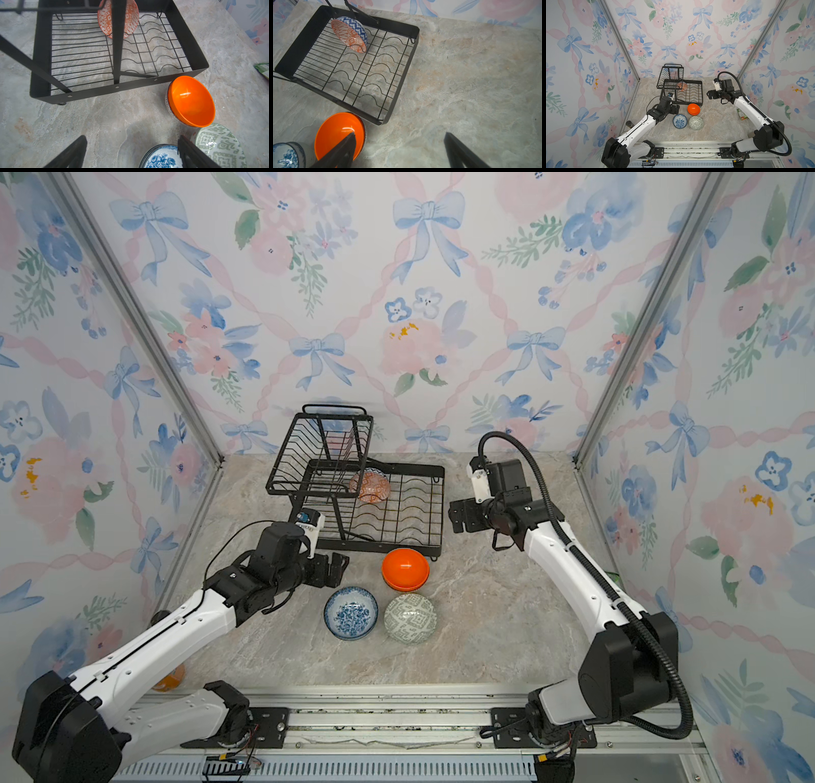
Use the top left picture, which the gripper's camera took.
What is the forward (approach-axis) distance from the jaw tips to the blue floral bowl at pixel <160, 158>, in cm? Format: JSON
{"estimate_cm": 5.0}
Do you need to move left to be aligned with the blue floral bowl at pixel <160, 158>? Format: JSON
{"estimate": false}
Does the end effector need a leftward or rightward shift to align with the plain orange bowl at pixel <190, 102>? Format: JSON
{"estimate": "right"}
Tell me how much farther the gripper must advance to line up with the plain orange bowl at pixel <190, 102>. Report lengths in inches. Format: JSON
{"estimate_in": 5.7}
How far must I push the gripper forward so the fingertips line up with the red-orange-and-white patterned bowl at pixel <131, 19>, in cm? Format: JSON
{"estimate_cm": 29.3}
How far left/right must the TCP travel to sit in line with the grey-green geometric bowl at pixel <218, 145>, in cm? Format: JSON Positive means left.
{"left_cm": -22.0}
